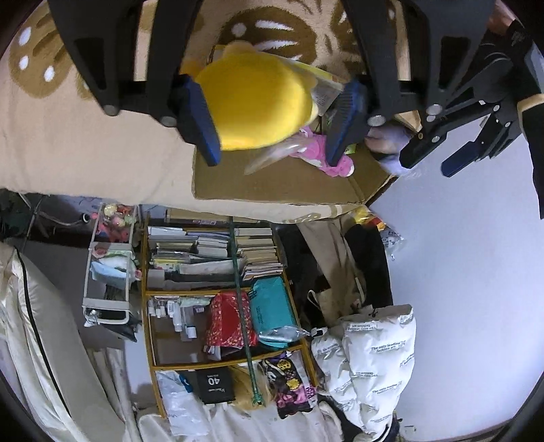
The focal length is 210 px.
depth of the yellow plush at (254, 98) approx. 10.5 cm
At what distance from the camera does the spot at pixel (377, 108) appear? approx. 6.5 cm
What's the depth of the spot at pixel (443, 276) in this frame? approx. 78.6 cm
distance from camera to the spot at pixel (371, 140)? approx. 20.8 cm
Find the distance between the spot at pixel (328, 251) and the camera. approx. 105.7 cm
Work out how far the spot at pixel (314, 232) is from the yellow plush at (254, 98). approx. 104.9 cm
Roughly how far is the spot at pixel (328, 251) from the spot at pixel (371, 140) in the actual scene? approx. 90.8 cm
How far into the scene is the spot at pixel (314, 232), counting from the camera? approx. 111.6 cm
